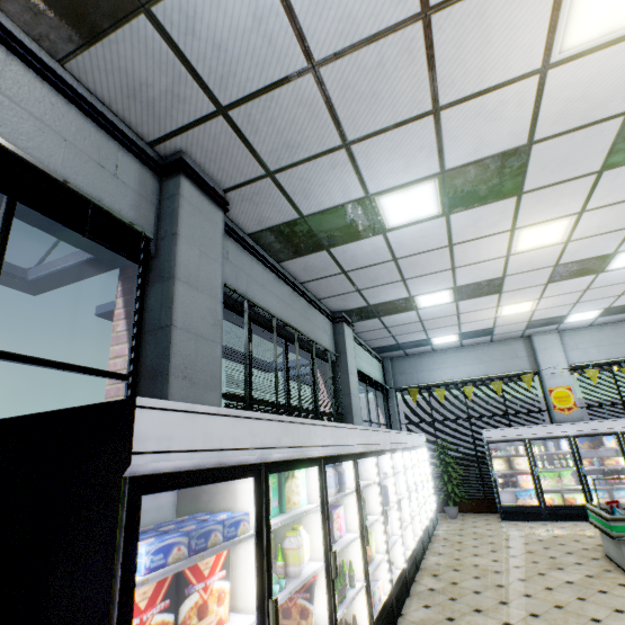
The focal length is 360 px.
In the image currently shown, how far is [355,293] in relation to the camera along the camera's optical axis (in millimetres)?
7297

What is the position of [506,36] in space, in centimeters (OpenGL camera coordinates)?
(151, 214, -294)

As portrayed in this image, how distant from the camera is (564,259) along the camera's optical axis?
6559 millimetres

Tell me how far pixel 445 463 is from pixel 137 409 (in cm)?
1074

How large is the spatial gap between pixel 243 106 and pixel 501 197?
3426 mm

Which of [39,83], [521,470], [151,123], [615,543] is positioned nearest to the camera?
[39,83]

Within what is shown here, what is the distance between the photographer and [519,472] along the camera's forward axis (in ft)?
32.3

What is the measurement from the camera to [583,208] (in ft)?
16.9

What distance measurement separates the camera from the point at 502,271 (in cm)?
686

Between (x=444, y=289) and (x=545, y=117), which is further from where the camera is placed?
(x=444, y=289)

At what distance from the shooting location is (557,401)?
10221 mm

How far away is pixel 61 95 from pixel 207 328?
2.12 metres

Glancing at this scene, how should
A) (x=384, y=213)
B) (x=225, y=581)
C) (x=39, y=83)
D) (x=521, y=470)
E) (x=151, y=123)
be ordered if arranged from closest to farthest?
(x=225, y=581) → (x=39, y=83) → (x=151, y=123) → (x=384, y=213) → (x=521, y=470)

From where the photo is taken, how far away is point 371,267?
6.32 meters

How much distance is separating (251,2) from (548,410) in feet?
39.2

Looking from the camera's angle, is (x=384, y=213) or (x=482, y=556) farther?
(x=482, y=556)

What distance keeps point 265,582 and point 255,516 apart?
0.38 metres

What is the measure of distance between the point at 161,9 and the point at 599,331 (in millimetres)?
12703

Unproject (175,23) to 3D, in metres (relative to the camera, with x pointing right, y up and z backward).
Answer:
(-0.98, 2.06, -2.69)

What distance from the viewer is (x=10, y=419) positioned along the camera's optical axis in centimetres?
172

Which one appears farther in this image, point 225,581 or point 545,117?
point 545,117

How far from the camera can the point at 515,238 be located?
5751 mm

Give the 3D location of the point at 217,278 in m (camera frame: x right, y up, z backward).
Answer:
(-0.99, 0.34, -3.82)
